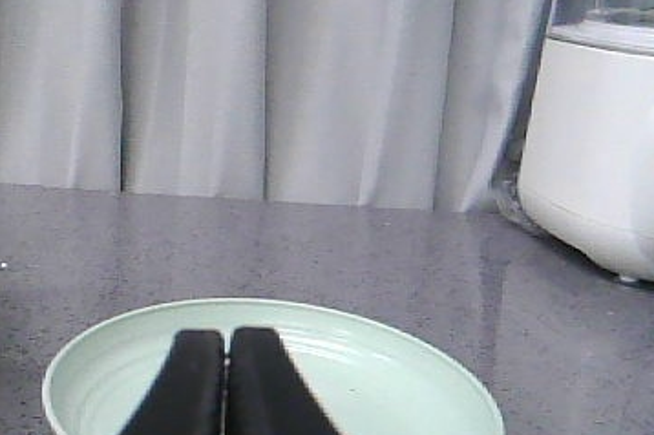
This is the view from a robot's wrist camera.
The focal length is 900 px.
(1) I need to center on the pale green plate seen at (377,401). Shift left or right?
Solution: right
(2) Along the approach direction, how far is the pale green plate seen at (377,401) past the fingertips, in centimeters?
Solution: 25.9
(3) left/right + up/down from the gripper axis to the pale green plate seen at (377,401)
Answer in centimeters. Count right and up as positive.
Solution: 7.3, -18.6
